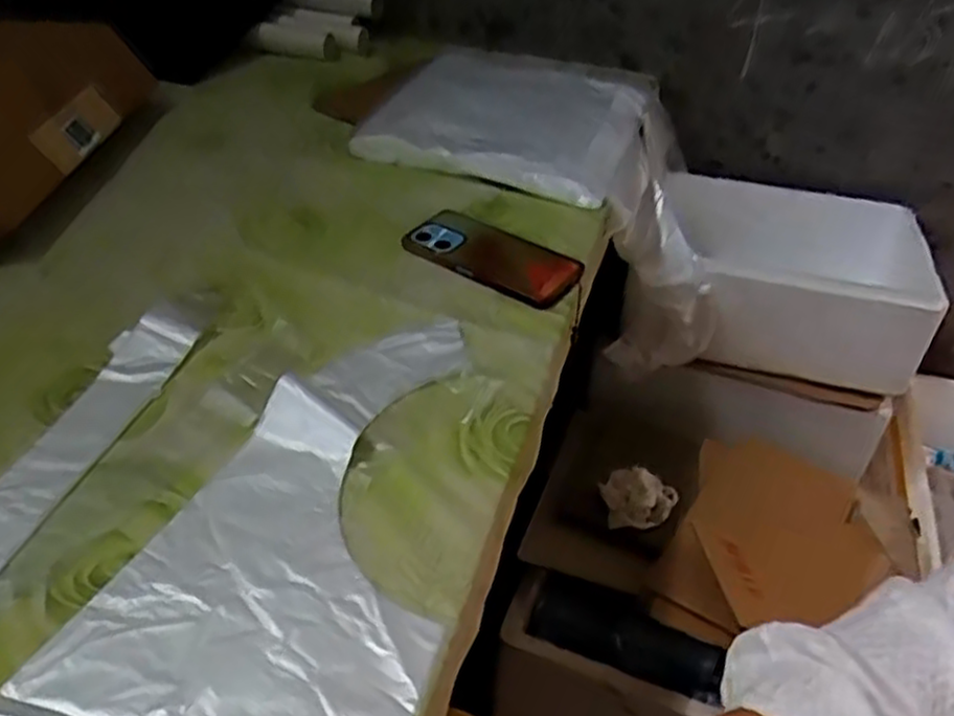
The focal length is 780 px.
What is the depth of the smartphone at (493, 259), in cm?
72.6
